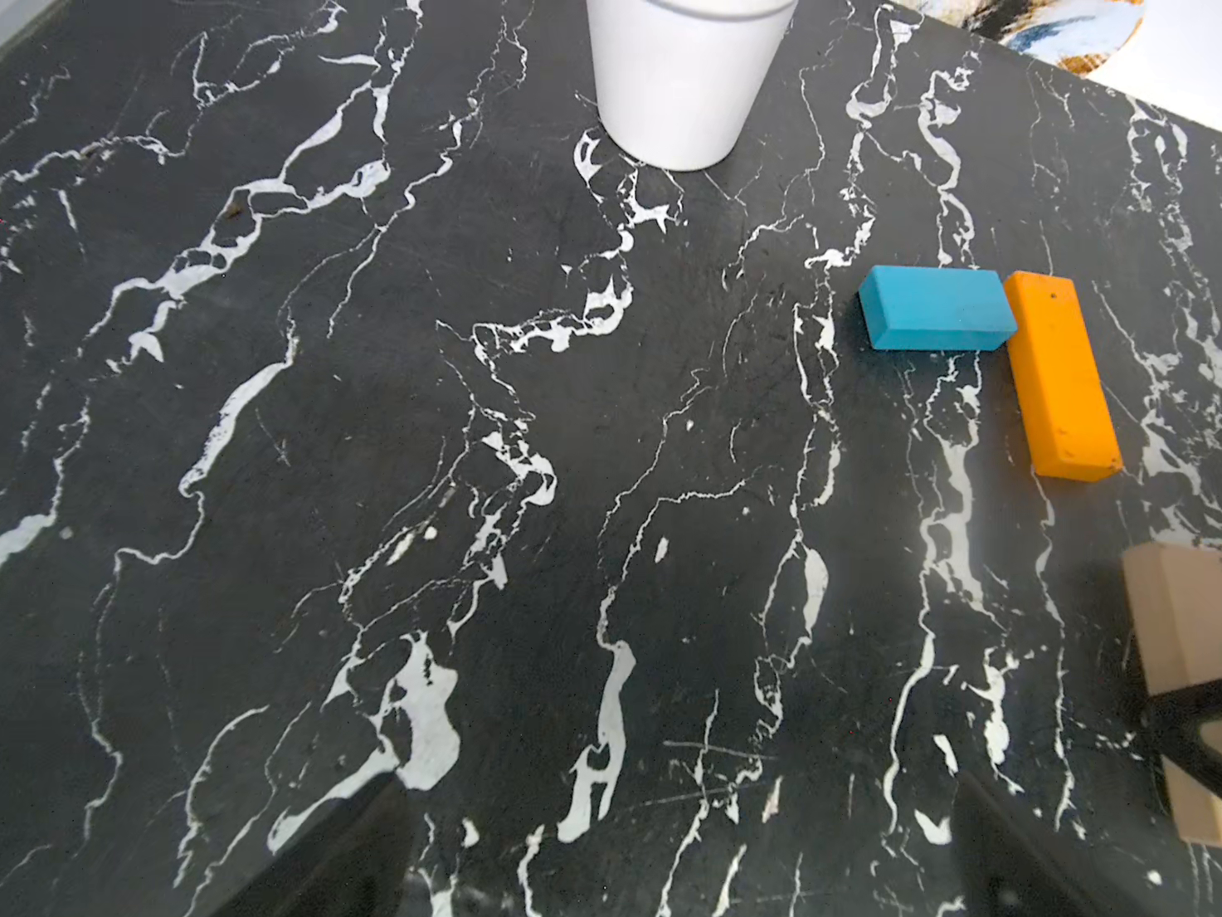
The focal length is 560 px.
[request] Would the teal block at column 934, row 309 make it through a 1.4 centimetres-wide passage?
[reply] no
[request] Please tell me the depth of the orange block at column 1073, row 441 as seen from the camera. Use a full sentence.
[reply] Looking through the camera, the orange block at column 1073, row 441 is about 21.7 centimetres away.
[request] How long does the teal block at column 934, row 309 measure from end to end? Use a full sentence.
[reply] A ruler laid along the teal block at column 934, row 309 would read about 6.3 centimetres.
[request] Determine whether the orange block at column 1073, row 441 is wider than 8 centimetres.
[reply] no
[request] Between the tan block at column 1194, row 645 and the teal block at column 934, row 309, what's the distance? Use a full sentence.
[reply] The distance separating the tan block at column 1194, row 645 and the teal block at column 934, row 309 is roughly 14.1 centimetres.
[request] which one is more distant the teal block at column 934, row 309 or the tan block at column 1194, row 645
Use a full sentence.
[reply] Between the teal block at column 934, row 309 and the tan block at column 1194, row 645, the more distant from the lens is the teal block.
